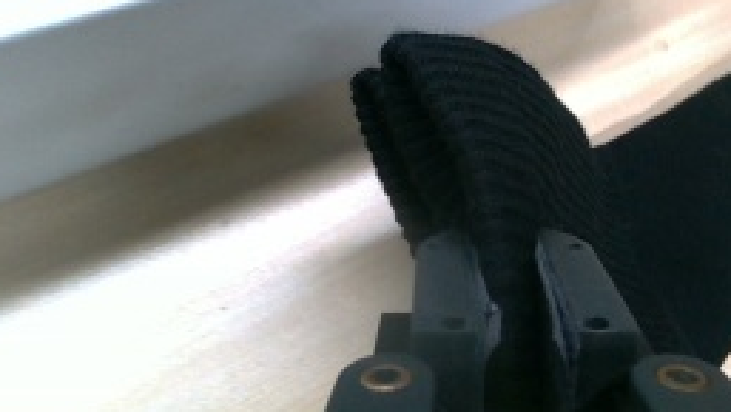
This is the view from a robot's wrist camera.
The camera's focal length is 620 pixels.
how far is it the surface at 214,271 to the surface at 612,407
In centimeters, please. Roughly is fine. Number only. 13
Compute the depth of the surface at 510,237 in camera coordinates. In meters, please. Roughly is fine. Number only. 0.10
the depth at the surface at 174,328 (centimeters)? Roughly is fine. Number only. 17
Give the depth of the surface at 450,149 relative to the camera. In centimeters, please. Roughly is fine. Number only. 11
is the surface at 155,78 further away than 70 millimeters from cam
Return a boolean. true
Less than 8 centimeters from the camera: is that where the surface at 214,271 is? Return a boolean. false
